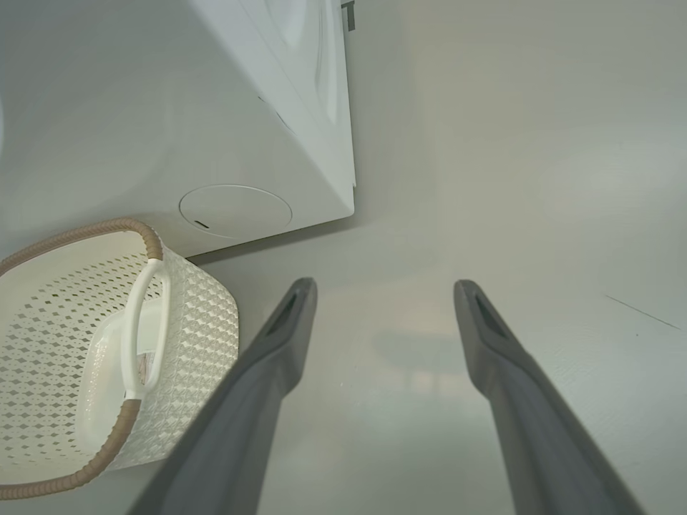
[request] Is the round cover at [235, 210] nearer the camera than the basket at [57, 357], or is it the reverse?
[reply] The round cover sits closer.
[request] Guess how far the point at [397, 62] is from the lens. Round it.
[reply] I'd say 55 cm.
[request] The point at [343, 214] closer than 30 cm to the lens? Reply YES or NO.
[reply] NO.
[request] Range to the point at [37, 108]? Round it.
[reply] Looks like 27 cm.
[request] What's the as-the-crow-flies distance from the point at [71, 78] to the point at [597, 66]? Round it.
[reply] About 54 cm, straight-line.
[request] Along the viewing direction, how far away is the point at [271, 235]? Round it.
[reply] Maybe 45 cm.
